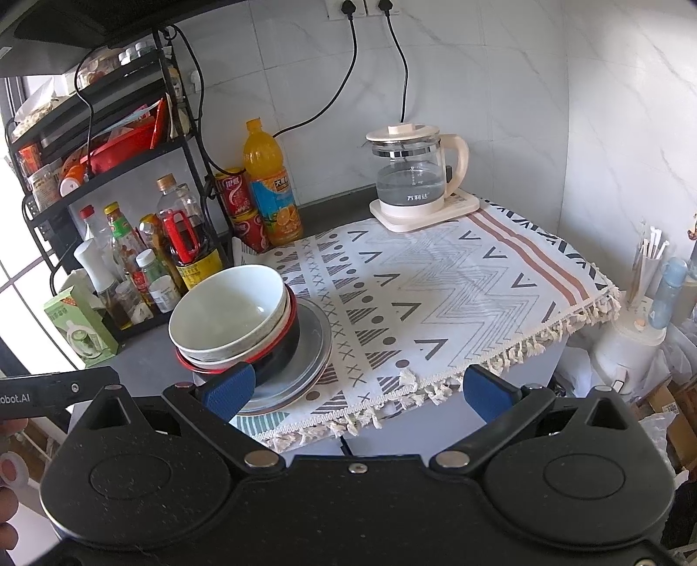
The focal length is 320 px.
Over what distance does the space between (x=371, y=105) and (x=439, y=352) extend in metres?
0.579

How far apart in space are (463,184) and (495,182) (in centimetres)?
13.0

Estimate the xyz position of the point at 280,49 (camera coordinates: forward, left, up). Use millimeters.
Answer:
(534, 165, 503)

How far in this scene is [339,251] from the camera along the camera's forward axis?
644mm

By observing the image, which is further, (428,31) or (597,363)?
(597,363)

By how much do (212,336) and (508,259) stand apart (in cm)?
49.1

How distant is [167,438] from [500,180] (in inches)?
41.64

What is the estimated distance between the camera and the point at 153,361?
0.490 meters

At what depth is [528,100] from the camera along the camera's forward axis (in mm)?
781

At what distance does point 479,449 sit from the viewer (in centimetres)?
5.8

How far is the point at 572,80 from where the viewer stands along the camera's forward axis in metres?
0.757

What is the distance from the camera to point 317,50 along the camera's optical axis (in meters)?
0.559

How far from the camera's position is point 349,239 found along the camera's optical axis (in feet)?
2.202

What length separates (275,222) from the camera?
666 mm

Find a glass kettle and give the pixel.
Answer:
(414, 179)

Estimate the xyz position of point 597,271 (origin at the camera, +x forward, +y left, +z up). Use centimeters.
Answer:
(46.3, -42.6, 2.9)

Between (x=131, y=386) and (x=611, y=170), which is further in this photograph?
(x=611, y=170)

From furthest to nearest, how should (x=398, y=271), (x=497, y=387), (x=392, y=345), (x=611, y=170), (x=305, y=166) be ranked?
(x=611, y=170)
(x=305, y=166)
(x=398, y=271)
(x=392, y=345)
(x=497, y=387)
